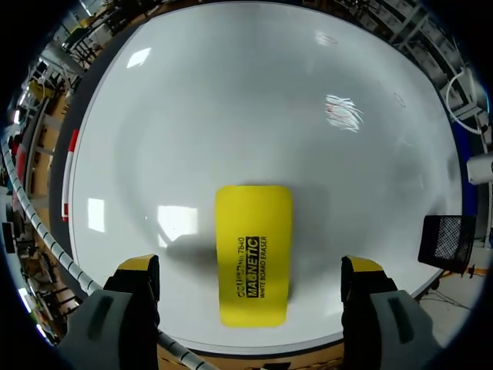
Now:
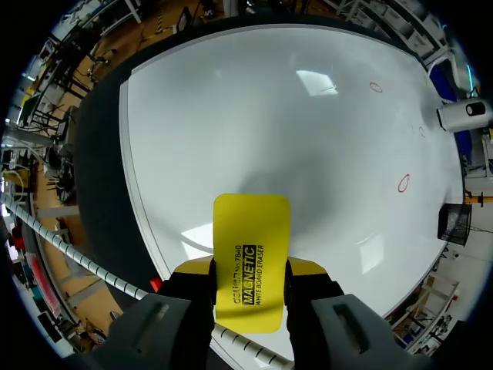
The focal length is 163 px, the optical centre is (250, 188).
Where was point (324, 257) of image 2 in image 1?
[172, 128]
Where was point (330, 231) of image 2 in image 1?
[190, 102]
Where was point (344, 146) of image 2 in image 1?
[247, 50]
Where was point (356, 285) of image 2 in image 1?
[207, 211]
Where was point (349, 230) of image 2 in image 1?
[214, 109]
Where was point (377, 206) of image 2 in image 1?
[272, 102]
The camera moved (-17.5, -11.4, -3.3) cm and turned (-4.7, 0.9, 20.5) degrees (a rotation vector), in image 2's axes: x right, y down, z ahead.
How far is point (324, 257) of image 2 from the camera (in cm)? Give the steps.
Same point in image 1: (172, 128)
Lens distortion: too large to triangulate
Estimated depth ≈ 15.9 cm
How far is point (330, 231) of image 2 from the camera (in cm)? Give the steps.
Same point in image 1: (190, 102)
Lens distortion: too large to triangulate
Estimated depth ≈ 16.0 cm
